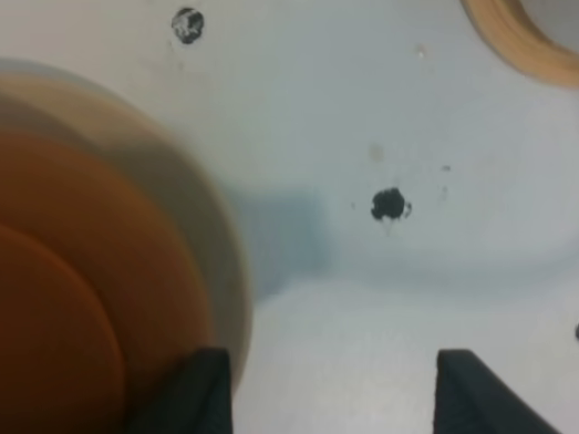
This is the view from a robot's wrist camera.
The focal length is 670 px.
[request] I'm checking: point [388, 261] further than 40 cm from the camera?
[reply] No
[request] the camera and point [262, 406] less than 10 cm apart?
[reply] No
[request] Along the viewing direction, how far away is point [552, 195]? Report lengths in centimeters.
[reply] About 19.3 cm
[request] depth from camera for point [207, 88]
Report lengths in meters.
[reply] About 0.174 m
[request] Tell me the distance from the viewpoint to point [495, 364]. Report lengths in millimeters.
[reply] About 192 mm
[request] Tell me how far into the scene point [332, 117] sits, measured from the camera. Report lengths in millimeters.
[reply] About 180 mm
